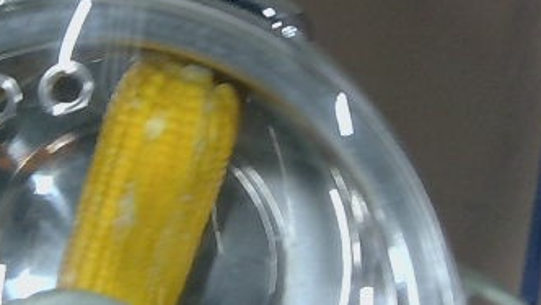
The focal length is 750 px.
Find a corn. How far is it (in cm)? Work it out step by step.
Location: (170, 123)
Edges: (90, 167), (212, 208)
Size in pixels = √((212 − 90)² + (208 − 167)²) = 129 px
Real size ≈ 4.9 cm
Distance = focal length × real size ÷ size in pixels = 750 × 4.9 ÷ 129 = 28.5 cm
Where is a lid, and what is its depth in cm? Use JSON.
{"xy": [13, 150], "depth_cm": 31.9}
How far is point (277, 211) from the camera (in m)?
0.322
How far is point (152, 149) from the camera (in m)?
0.277
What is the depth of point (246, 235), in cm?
33.0
